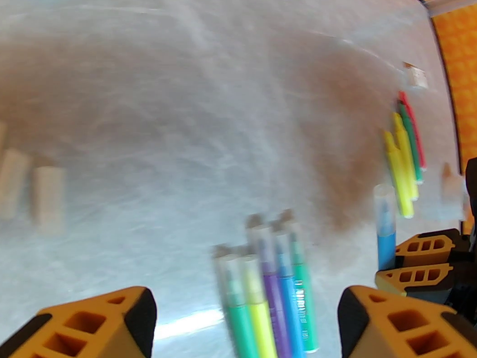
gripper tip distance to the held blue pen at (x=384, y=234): 0.147 m
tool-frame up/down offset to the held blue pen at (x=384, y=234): down 0.059 m
